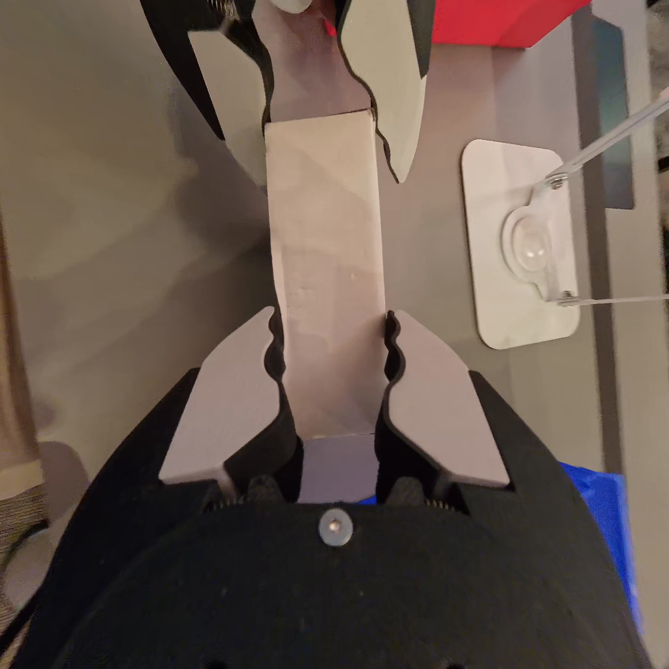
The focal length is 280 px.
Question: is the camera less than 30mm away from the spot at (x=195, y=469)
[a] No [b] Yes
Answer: a

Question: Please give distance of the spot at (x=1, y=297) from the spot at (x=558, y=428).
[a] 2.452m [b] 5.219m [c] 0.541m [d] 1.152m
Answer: c

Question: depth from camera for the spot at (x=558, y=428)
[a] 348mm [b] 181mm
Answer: a

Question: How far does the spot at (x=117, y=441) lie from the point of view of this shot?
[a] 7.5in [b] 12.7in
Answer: a

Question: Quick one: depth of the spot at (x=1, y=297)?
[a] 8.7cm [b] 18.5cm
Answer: b

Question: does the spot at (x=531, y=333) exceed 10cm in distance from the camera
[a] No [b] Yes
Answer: b

